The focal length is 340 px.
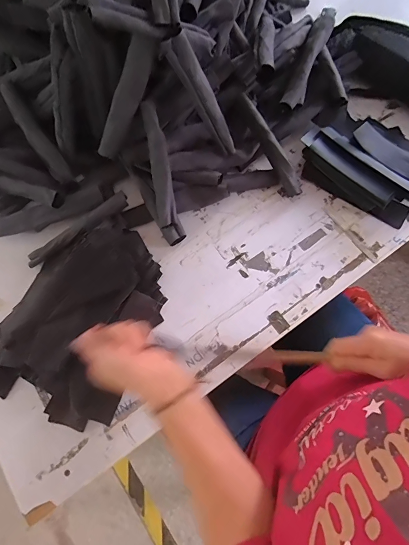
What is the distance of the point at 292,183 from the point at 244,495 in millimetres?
453

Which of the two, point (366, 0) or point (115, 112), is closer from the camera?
point (115, 112)

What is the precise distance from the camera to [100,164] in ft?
2.004

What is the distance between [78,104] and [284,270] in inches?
16.42

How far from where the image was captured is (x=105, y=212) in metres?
0.550

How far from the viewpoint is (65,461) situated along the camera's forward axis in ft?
1.546

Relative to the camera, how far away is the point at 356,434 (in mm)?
282

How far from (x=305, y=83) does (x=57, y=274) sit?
0.514 metres

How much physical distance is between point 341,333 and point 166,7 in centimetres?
55.6

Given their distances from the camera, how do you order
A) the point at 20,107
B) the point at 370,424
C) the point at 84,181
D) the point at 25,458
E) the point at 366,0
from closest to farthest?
1. the point at 370,424
2. the point at 25,458
3. the point at 20,107
4. the point at 84,181
5. the point at 366,0

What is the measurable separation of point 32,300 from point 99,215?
0.165 metres

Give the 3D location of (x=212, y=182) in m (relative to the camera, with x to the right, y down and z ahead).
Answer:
(0.014, -0.147, 0.548)

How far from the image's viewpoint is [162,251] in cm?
56.5

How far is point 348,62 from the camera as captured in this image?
0.635 m

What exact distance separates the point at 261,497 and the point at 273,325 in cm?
22.9

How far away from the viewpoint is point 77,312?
0.497 metres

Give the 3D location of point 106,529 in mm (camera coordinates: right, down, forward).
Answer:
(-315, 823, 1101)

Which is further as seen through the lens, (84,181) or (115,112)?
(84,181)

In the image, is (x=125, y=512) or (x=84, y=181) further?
(x=125, y=512)

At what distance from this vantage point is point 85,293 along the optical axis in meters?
0.504

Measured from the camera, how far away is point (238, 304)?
533 mm

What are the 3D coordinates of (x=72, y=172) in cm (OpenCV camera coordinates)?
(-23.2, -17.5, 59.2)

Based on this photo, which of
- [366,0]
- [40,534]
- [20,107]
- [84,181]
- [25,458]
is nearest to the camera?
[25,458]
